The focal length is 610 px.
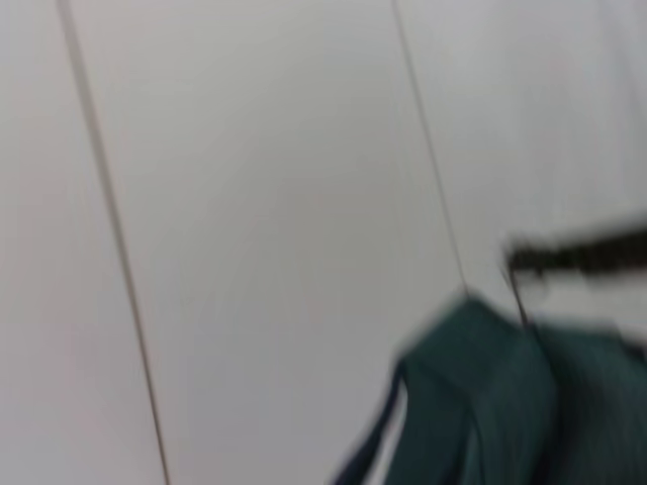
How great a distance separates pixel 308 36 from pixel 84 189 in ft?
0.90

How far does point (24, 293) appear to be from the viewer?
1.253ft

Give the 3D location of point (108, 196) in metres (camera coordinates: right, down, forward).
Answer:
(-0.144, -0.034, 0.428)

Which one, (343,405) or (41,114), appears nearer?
(41,114)

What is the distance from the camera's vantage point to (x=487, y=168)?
0.74m

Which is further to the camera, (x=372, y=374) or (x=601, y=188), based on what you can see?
(x=601, y=188)

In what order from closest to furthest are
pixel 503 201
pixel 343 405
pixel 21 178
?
1. pixel 21 178
2. pixel 343 405
3. pixel 503 201

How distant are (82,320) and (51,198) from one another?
8.2 cm

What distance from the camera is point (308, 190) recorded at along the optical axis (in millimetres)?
551

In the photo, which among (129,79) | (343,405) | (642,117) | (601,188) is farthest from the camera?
(642,117)

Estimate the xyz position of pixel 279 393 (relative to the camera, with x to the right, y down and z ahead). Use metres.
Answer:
(-0.030, 0.118, 0.492)

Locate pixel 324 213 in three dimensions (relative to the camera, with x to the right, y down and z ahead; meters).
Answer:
(0.006, -0.029, 0.558)

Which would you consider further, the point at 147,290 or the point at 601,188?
the point at 601,188

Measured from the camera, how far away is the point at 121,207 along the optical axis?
0.43 m

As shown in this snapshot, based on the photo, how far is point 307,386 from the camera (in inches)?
20.17

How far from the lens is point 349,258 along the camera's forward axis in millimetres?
568

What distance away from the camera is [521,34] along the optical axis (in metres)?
0.85

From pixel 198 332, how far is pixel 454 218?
344mm

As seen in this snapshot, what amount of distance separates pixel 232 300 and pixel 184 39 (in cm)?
21.0

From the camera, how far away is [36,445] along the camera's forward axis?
1.219 ft

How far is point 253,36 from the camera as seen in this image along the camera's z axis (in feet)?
1.77

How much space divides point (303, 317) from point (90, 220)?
19.3 centimetres

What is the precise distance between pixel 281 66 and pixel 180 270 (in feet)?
0.71
